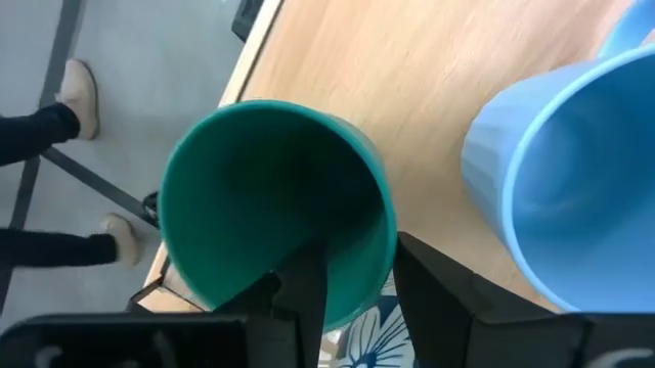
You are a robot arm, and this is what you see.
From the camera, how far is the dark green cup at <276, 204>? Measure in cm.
~16.2 cm

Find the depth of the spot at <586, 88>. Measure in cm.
~14.7 cm

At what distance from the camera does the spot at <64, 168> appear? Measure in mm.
~1426 mm

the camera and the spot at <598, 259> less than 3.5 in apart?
no

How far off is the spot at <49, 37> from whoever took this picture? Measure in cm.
~129.4 cm

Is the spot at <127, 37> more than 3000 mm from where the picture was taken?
no

